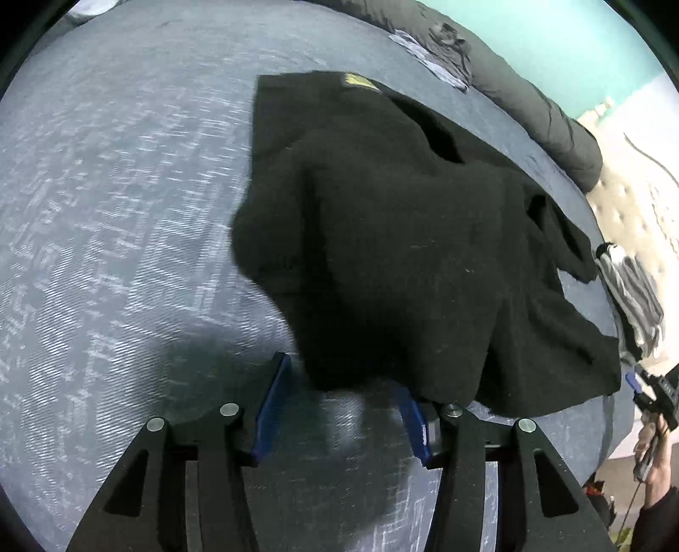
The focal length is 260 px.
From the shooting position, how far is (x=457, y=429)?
6.6 cm

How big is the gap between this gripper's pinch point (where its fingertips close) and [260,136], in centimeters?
14.2

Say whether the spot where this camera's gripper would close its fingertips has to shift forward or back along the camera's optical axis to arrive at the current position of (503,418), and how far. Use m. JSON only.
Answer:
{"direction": "forward", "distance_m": 0.023}

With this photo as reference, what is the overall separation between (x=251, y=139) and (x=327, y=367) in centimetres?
14.6

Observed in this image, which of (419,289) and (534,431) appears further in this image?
(419,289)

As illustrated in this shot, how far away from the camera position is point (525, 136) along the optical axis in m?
0.622

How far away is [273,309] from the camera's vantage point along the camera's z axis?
0.386ft

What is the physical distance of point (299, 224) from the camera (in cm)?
11.8

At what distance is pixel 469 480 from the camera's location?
1.76 inches

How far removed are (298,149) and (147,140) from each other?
4.01 inches

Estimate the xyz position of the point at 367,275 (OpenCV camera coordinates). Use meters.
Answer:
(0.010, -0.005, 0.104)

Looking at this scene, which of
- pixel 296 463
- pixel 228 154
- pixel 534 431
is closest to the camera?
pixel 534 431

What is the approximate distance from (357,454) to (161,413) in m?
0.091

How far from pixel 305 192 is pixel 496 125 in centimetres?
64.8

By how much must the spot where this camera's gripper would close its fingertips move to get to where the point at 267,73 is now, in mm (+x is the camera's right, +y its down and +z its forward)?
(-69, -238, 47)

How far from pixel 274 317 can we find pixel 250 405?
0.155ft

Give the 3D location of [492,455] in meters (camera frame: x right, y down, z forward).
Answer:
(0.049, 0.054, 0.061)

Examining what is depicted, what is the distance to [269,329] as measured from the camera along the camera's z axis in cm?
11.4

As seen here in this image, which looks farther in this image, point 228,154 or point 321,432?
point 228,154

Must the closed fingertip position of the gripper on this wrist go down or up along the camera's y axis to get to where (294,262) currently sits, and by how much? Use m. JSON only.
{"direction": "up", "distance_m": 0.047}

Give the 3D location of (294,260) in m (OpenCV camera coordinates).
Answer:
(-0.022, -0.013, 0.120)

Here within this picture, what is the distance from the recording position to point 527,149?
546 millimetres

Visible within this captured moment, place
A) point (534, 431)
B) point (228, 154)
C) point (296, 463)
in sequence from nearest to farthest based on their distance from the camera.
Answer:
point (534, 431) → point (296, 463) → point (228, 154)

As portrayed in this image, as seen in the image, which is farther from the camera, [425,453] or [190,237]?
[190,237]

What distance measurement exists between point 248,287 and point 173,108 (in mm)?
148

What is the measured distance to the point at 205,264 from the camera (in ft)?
0.359

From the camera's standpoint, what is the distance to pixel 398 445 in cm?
11.8
